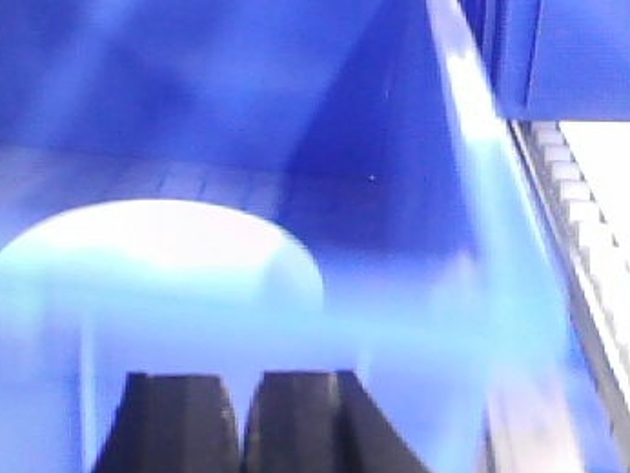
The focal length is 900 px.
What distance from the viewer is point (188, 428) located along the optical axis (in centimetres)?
9.5

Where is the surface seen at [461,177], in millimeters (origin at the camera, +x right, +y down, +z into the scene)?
(44, -18, 274)

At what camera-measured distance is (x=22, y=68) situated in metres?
0.632

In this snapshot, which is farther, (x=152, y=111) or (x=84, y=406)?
(x=152, y=111)

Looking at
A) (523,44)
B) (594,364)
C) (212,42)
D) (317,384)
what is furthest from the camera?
(523,44)

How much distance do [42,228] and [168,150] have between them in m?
0.192

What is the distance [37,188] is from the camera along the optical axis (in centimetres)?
60.2

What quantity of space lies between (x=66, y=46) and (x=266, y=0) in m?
0.148

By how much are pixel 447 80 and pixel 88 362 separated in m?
0.185

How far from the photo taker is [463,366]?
0.661ft

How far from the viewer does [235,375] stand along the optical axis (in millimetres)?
233

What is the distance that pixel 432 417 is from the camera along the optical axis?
0.220 m

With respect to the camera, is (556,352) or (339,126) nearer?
(556,352)

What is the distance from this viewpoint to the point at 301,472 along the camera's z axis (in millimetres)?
92

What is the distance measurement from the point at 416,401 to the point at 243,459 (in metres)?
0.122

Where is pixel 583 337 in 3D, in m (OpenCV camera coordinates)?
(0.160, 0.060, 0.563)

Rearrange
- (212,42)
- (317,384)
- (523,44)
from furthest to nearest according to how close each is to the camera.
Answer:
1. (523,44)
2. (212,42)
3. (317,384)

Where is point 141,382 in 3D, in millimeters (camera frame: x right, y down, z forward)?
(-20, 17, 104)

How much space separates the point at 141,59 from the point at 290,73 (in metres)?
0.107

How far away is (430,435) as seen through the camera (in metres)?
0.234

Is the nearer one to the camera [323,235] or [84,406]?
[84,406]

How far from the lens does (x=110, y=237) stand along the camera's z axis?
46.9cm
